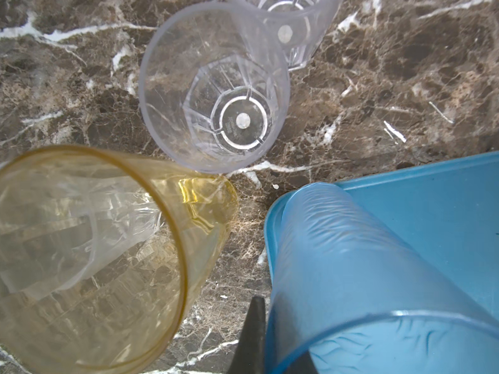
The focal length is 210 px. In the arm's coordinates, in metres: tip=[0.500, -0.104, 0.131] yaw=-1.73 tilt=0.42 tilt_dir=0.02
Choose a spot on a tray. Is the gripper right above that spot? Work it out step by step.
Tray: pixel (483, 211)
Spot straight below the gripper: (277, 239)
Gap right in the picture ≈ 0.184 m
Gap up in the picture ≈ 0.027 m
Picture right, in the arm's axes = (cos(yaw), sin(yaw)) = (cos(-1.73), sin(-1.73)) = (-0.159, -0.987)
Picture up, in the arm's axes = (-sin(yaw), cos(yaw)) = (0.987, -0.159)
Move = gap right * picture right + gap up * picture up = 0.184 * (-0.159, -0.987) + 0.027 * (0.987, -0.159) = (-0.003, -0.186) m
Goal = tip + move = (0.500, -0.104) + (-0.003, -0.186) = (0.497, -0.290) m
Length of the move = sqrt((-0.003)^2 + (-0.186)^2) = 0.186 m
Lined up (within 0.02 m)? 0.186 >= 0.02, so no
